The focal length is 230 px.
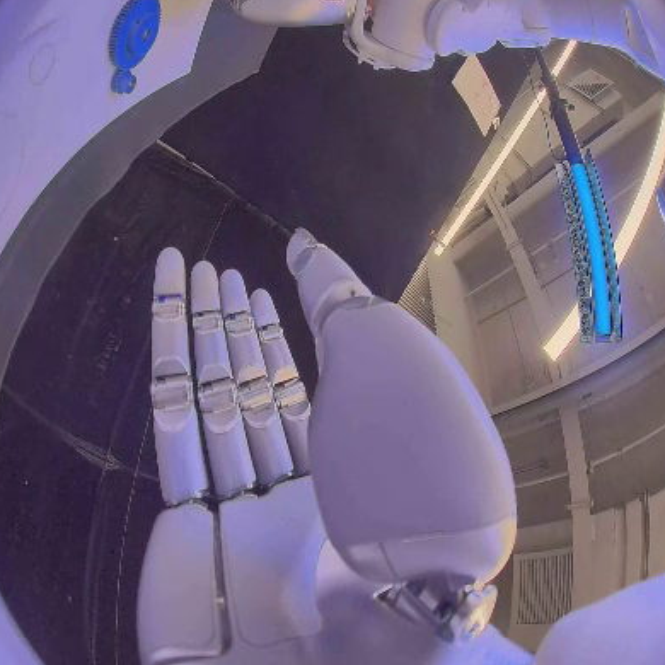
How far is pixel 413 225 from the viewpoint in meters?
1.098

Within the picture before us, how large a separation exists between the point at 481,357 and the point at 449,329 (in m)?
0.789

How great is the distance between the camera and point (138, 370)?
1.864 ft

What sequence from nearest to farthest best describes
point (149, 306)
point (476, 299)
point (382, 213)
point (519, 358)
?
point (149, 306), point (382, 213), point (519, 358), point (476, 299)

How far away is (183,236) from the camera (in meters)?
0.721

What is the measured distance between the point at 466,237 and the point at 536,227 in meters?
1.056

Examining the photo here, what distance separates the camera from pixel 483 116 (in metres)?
0.816

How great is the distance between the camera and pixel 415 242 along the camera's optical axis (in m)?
1.150

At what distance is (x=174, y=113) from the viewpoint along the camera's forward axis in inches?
10.22

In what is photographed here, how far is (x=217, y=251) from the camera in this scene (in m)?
0.786

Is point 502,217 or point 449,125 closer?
point 449,125

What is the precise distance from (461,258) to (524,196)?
3.692ft

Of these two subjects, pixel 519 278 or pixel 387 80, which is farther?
pixel 519 278

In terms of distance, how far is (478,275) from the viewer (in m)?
2.662

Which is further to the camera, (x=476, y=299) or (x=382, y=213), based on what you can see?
(x=476, y=299)

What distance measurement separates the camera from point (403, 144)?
0.877 metres

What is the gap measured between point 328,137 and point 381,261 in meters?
0.561

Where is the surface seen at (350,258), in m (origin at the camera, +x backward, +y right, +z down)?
(-1.102, 0.087, -0.291)

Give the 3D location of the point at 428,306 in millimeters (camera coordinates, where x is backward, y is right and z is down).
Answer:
(-1844, 815, -181)

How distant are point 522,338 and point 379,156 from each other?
2352 mm

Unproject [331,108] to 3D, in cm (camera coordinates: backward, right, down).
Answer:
(-76.3, -0.8, -72.3)

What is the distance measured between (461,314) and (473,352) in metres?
0.375

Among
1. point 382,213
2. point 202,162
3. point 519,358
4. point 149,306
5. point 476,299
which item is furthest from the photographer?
point 476,299
